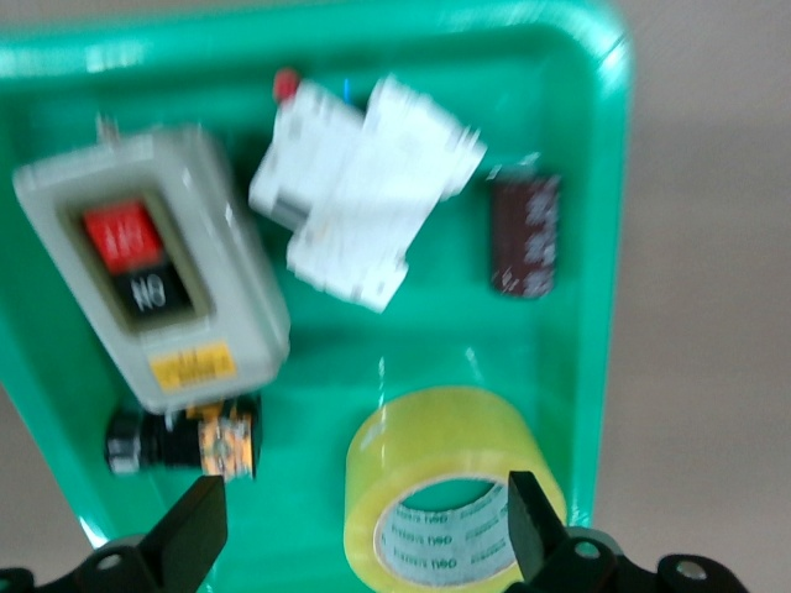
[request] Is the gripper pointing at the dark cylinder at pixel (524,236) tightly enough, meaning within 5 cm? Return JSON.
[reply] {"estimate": false}
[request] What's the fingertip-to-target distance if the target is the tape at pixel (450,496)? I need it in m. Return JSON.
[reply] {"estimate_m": 0.144}
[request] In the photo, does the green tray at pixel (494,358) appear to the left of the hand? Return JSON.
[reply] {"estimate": false}
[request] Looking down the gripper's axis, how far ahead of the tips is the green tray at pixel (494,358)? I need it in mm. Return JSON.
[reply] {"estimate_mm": 89}
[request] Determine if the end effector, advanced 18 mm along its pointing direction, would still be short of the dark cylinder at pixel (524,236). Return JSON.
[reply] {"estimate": true}
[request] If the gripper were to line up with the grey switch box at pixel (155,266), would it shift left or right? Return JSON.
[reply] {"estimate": "left"}
